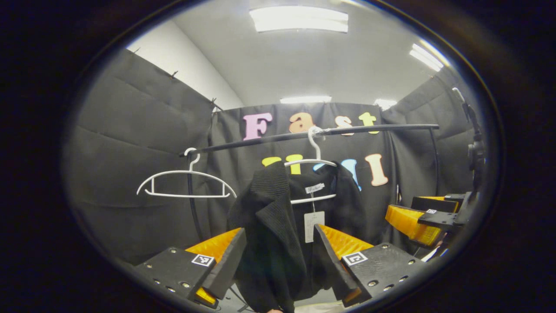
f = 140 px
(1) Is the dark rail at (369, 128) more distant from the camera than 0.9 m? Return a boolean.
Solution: false
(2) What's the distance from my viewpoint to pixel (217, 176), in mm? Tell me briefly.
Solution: From the lens, pixel (217, 176) is about 1142 mm away.
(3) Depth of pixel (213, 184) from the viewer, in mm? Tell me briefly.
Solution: Seen from the camera, pixel (213, 184) lies at a depth of 1102 mm.
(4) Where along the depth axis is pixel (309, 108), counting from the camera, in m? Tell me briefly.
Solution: From the viewpoint of this photo, pixel (309, 108) is 1.29 m away.
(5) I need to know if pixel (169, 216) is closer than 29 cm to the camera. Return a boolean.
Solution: false
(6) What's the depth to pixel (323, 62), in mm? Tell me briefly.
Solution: Along the camera's viewing axis, pixel (323, 62) is 1833 mm out.
